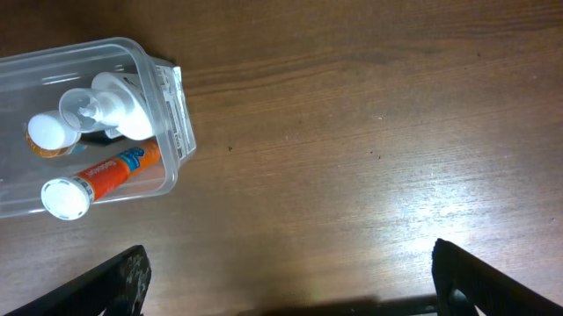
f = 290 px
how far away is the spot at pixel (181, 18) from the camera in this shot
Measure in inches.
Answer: approx. 12.0 inches
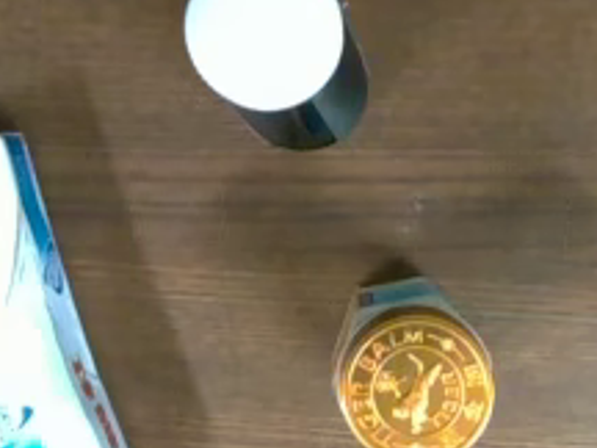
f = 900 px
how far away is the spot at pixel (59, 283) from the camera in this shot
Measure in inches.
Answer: approx. 10.8 inches
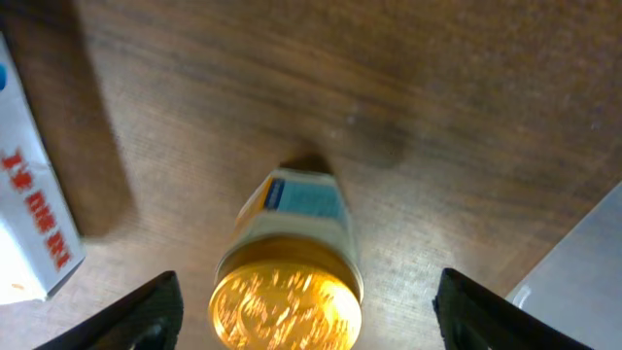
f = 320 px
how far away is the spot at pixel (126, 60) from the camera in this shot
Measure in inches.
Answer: approx. 4.1 inches
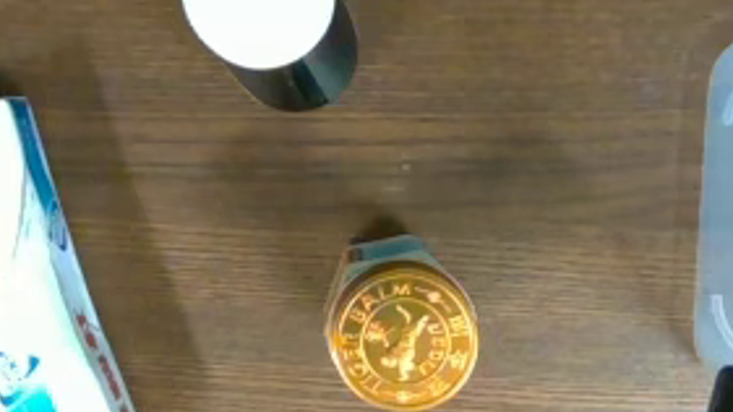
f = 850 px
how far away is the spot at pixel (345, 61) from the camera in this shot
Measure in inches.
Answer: approx. 9.4 inches
